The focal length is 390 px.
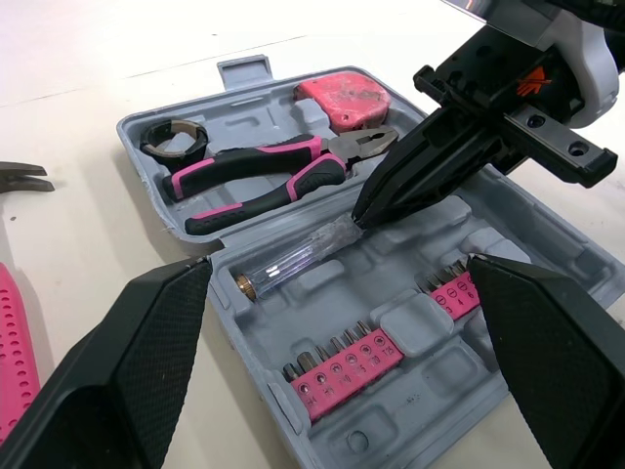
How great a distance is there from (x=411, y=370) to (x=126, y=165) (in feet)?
0.65

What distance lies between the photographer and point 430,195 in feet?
0.62

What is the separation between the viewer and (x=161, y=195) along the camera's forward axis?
211 mm

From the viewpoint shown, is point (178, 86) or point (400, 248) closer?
point (400, 248)

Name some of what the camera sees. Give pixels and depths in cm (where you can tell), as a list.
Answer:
- open tool case (245,73): 27.9 cm
- pliers (265,171): 22.8 cm
- black ring (174,140)

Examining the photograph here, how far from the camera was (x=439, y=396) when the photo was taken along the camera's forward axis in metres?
0.15

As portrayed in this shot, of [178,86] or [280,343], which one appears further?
[178,86]

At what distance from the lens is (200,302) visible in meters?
0.09

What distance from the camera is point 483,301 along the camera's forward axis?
9.5 centimetres

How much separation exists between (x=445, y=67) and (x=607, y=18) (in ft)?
0.21

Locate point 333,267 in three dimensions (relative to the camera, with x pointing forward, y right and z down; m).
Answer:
(0.183, 0.010, 0.016)

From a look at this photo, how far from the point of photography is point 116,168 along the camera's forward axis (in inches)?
9.04

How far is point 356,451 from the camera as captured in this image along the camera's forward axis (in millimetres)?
133

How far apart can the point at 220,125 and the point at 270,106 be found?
0.04m

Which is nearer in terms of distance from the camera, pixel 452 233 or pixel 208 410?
pixel 208 410

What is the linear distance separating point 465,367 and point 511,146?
9.8 cm

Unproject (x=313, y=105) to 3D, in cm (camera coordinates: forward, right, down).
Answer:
(26.9, 0.1, -9.0)

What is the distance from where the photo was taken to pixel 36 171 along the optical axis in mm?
215
